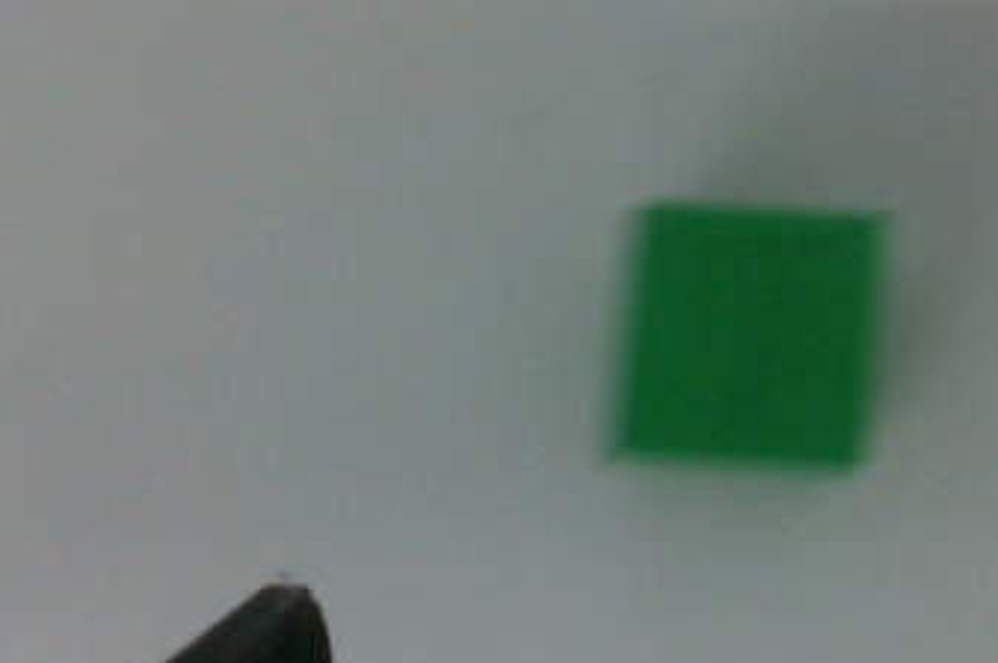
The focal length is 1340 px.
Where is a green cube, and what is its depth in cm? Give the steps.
Position in the image: (759, 279)
Edge pixels: (741, 460), (756, 212)
Size in the image = √((756 - 741)² + (460 - 212)²) = 248 px
Real size ≈ 4.8 cm
Depth = focal length · real size / size in the image = 1340 · 4.8 / 248 = 25.9 cm
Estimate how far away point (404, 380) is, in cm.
30.7
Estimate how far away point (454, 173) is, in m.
0.310
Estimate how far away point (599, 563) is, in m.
0.303
